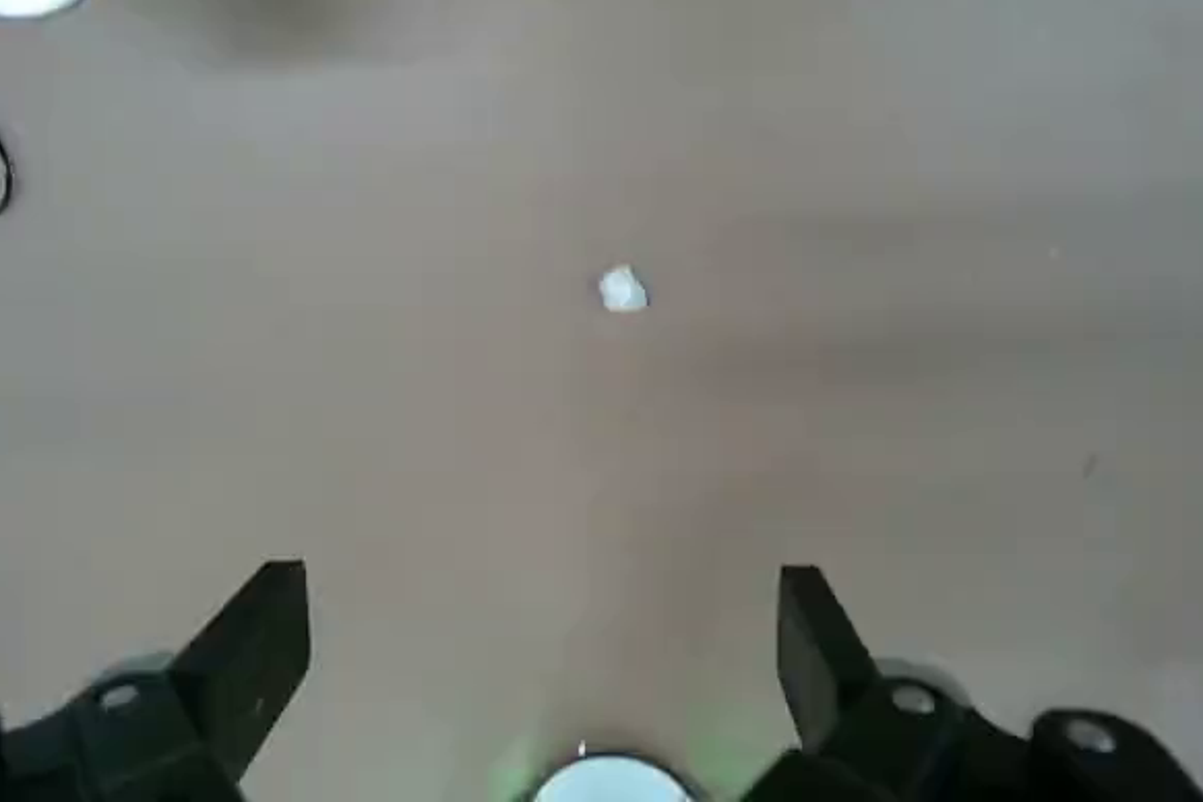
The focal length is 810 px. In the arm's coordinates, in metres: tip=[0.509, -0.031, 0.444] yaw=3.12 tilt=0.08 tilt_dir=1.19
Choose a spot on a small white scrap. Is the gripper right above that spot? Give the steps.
Small white scrap: pixel (621, 290)
Where the gripper would land: (606, 264)
Error right in the image ≈ 0.010 m
Error up in the image ≈ -0.018 m
Image right, in the arm's axes = (cos(yaw), sin(yaw)) = (cos(3.12), sin(3.12)) = (-1.000, 0.022)
Image up, in the arm's axes = (-sin(yaw), cos(yaw)) = (-0.022, -1.000)
Move = error right × image right + error up × image up = 0.010 × (-1.000, 0.022) + (-0.018) × (-0.022, -1.000) = (-0.010, 0.018) m
Goal = tip + move = (0.509, -0.031) + (-0.010, 0.018) = (0.499, -0.013) m
Length of the move = √((-0.010)² + 0.018²) = 0.021 m
Lined up (within 0.02 m)? 0.021 ≥ 0.02, so no
